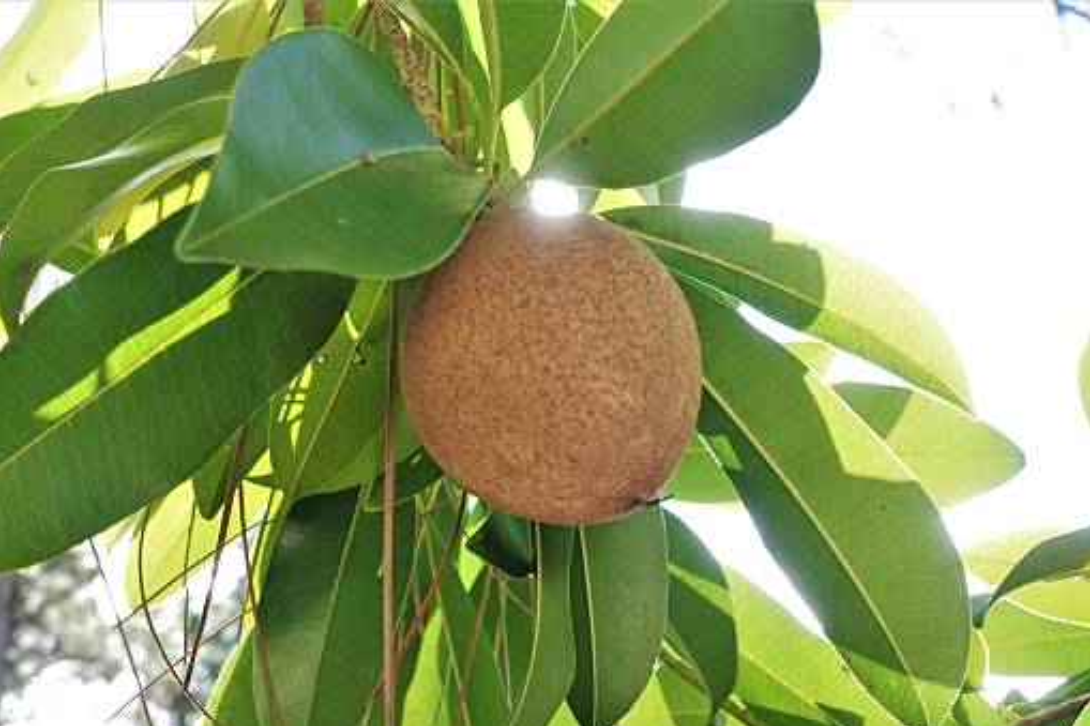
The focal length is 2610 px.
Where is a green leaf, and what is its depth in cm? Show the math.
Location: (838, 517)
Edges: (688, 290), (949, 705)
Span in pixels = √((949 - 688)² + (705 - 290)²) = 490 px
Real span ≈ 11.2 cm
Distance = focal length × real span / span in pixels = 2610 × 11.2 / 490 = 59.7 cm
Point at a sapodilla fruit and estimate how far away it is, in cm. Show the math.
Location: (553, 367)
Edges: (489, 217), (617, 515)
Span in pixels = √((617 - 489)² + (515 - 217)²) = 324 px
Real span ≈ 6.6 cm
Distance = focal length × real span / span in pixels = 2610 × 6.6 / 324 = 53.2 cm
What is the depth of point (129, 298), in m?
0.536
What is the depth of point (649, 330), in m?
0.528
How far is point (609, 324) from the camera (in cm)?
52.5
